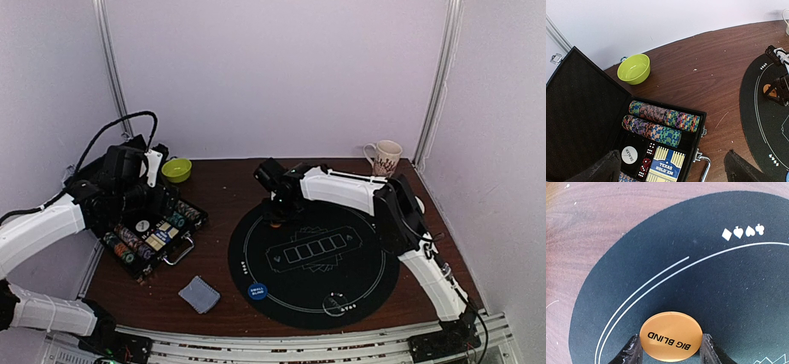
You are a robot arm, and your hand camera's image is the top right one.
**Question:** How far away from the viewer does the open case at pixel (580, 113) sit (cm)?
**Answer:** 23.9 cm or so.

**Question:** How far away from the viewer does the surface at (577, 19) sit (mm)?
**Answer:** Around 306 mm.

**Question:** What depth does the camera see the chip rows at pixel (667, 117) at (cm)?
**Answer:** Approximately 28.3 cm.

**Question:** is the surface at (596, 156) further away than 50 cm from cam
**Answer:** No.

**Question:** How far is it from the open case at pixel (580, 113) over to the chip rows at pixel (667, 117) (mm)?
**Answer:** About 204 mm, straight-line.

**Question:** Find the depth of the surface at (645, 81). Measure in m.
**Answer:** I'd estimate 0.410 m.

